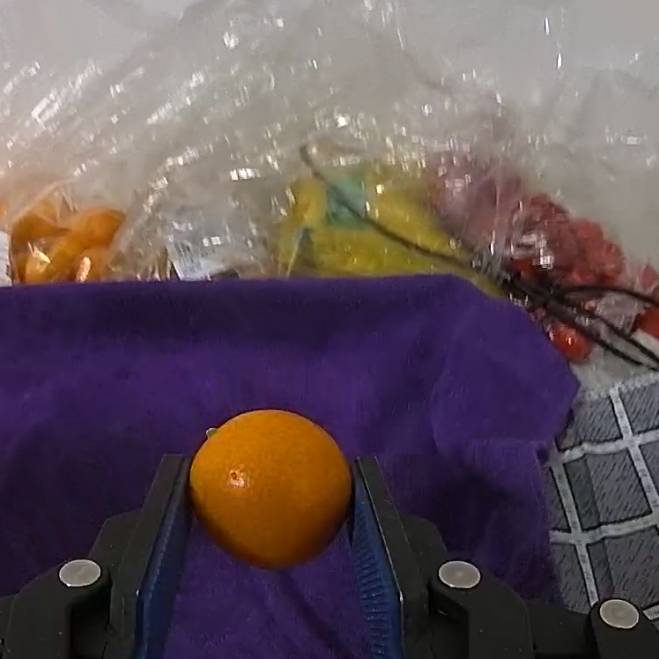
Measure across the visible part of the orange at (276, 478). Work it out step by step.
Physical size: about 3.2 cm
Edge pixels: (225, 549), (316, 423)
Apparent size = sqrt((316 - 225)^2 + (549 - 423)^2) = 155 px
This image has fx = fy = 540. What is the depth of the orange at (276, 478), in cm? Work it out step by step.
Distance = focal length * physical size / apparent size = 540 * 3.2 / 155 = 11.1 cm
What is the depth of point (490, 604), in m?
0.07
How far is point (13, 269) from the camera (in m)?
0.32
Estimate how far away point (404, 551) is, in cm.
8.3
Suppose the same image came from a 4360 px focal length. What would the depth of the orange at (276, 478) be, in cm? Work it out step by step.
Distance = focal length * physical size / apparent size = 4360 * 3.2 / 155 = 90.0 cm
